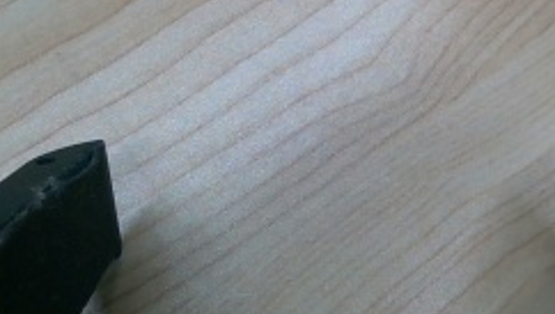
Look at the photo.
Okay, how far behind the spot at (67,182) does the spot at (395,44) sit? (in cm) 4.0
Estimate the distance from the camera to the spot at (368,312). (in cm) 9.0
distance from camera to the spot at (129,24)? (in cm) 12.1
